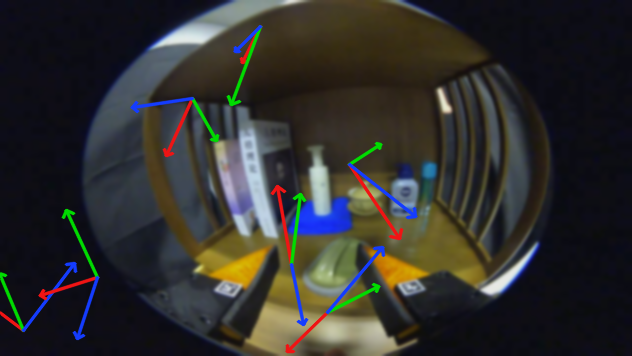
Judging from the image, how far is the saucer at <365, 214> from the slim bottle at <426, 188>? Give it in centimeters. 15.9 cm
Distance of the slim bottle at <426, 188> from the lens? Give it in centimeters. 30.7 cm
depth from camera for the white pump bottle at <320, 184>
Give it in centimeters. 35.1 cm
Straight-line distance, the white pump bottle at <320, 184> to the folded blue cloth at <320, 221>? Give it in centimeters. 9.1 cm
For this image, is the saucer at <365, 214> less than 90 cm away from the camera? yes
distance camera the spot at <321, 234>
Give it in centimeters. 31.9 cm
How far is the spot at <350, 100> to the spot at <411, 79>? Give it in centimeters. 17.7 cm
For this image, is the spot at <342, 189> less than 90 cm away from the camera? yes
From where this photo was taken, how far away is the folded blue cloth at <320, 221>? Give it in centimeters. 32.9 cm
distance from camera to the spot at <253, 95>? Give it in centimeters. 32.6 cm
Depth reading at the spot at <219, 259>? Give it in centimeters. 24.0 cm
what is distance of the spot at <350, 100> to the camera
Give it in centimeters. 36.4 cm
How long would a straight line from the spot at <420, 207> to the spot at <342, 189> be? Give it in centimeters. 22.1 cm
